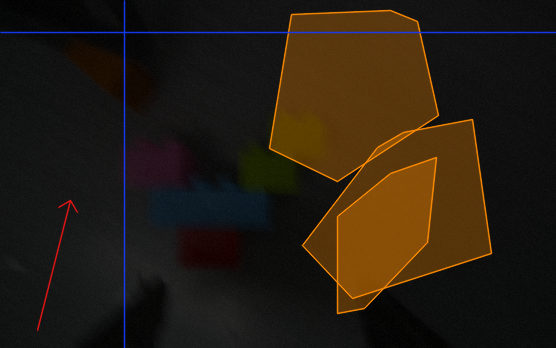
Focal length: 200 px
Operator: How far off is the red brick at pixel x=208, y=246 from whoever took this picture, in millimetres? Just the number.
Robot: 103
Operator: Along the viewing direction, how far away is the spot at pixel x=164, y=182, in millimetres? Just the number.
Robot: 103
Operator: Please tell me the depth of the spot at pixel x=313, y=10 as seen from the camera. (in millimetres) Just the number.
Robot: 151
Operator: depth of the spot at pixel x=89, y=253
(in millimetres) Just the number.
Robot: 125
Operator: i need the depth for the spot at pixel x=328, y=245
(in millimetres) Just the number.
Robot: 137
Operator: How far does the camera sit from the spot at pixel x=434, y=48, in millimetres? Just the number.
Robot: 157
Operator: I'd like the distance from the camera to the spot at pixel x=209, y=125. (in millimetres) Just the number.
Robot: 138
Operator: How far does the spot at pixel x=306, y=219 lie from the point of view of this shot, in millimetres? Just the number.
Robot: 138
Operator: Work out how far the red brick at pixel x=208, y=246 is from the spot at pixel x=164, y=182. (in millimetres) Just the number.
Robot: 39
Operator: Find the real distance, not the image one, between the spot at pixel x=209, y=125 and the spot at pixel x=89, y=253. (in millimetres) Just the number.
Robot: 112
